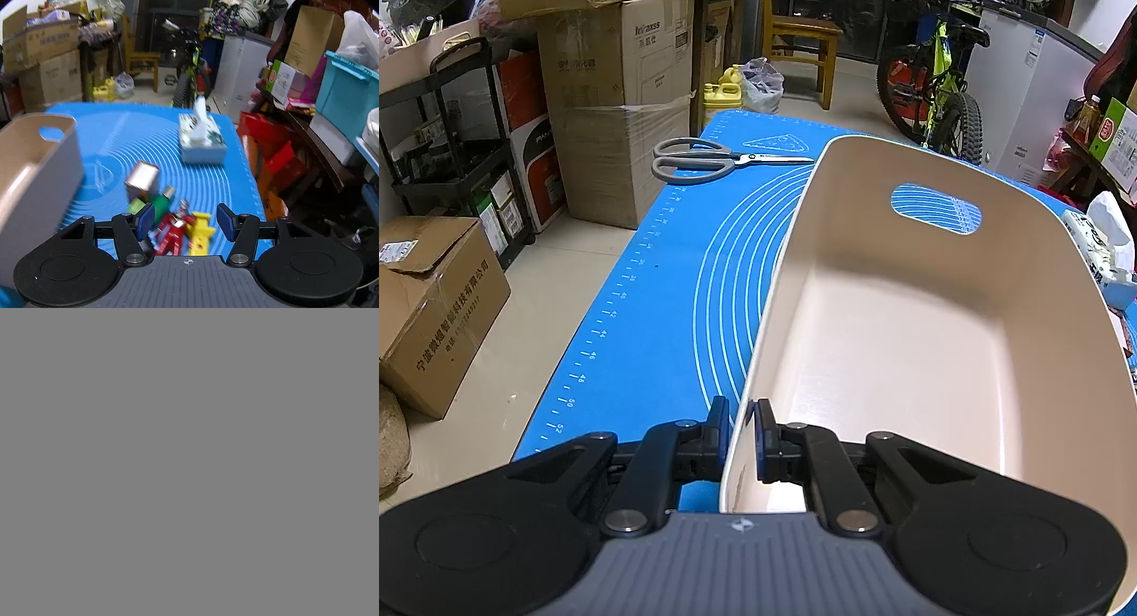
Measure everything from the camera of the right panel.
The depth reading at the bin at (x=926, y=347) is 29.2 cm.
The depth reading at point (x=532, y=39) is 70.0 cm.
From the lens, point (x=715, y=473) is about 10.1 cm away.
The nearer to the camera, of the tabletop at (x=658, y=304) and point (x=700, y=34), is the tabletop at (x=658, y=304).
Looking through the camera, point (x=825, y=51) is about 161.6 cm away.
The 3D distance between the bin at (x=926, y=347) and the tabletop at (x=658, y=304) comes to 21.3 cm.
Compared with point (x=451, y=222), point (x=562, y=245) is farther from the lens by 31.1 cm.
